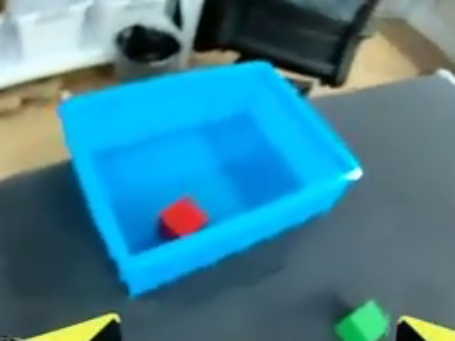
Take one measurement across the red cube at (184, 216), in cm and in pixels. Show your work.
True size ≈ 3.7 cm
Opposite edges: (161, 228), (201, 209)
Size in the image = √((201 − 161)² + (228 − 209)²) = 44 px
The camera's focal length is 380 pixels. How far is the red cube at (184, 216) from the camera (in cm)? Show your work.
Distance from the camera = focal length × true size / size in the image = 380 × 3.7 / 44 = 32.0 cm
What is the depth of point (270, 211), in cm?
28.0
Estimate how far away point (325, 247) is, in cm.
36.2
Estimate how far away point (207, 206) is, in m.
0.351
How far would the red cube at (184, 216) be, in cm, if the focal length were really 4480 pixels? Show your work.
Distance from the camera = focal length × true size / size in the image = 4480 × 3.7 / 44 = 376.7 cm
